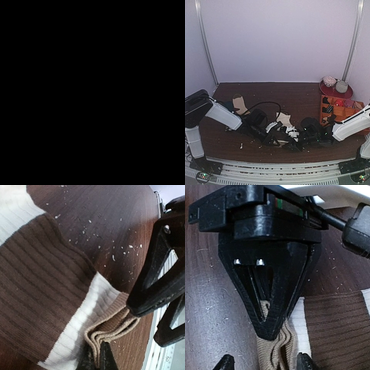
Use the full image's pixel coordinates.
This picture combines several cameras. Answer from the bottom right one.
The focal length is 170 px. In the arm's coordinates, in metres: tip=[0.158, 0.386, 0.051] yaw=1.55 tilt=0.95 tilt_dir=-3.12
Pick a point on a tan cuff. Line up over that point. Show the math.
Tan cuff: at (275, 360)
Where the gripper would land: (267, 362)
Error right in the image ≈ 0.006 m
Error up in the image ≈ 0.002 m
Image right, in the arm's axes = (cos(yaw), sin(yaw)) = (cos(1.55), sin(1.55)) = (0.021, 1.000)
Image up, in the arm's axes = (-sin(yaw), cos(yaw)) = (-1.000, 0.021)
Move = error right × image right + error up × image up = 0.006 × (0.021, 1.000) + 0.002 × (-1.000, 0.021) = (-0.002, 0.006) m
Target = tip + move = (0.158, 0.386) + (-0.002, 0.006) = (0.156, 0.392) m
Length of the move = √((-0.002)² + 0.006²) = 0.006 m
Lined up already (within 0.02 m)? 0.006 < 0.02, so yes
